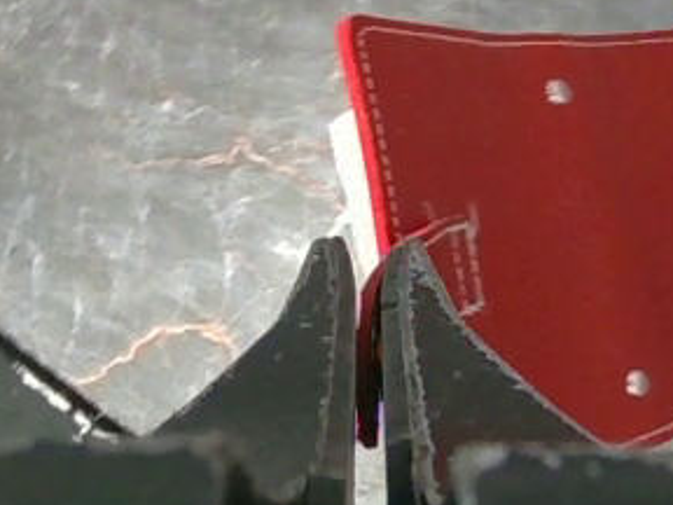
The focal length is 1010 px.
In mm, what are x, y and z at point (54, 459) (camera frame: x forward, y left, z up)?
(36, 10, -7)

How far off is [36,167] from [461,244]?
250 mm

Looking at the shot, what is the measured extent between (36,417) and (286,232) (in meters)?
0.125

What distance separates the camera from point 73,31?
0.387 meters

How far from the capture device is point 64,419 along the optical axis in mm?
390

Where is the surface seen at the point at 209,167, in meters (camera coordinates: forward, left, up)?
(0.365, 0.045, 0.031)

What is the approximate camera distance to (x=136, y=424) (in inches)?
14.89

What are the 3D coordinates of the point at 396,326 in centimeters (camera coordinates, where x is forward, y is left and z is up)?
(10.9, -0.6, -0.8)

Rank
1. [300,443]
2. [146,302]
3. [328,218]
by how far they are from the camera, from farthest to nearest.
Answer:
[146,302] > [328,218] > [300,443]

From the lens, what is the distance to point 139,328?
37.7cm

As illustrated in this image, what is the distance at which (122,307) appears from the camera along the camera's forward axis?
38.0cm

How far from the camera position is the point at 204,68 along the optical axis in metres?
0.365

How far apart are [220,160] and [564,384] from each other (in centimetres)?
19.6

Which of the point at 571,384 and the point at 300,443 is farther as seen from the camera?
the point at 571,384

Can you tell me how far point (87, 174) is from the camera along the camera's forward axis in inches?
15.18

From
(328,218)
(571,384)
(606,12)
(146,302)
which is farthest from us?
(146,302)

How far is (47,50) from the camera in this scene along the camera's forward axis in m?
0.392

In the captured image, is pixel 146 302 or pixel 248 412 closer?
pixel 248 412

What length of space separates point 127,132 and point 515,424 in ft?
1.032

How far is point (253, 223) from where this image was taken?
1.175ft

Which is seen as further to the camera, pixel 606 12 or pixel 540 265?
pixel 606 12

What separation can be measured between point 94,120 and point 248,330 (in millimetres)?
101

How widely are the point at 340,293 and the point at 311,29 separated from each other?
24.3 centimetres
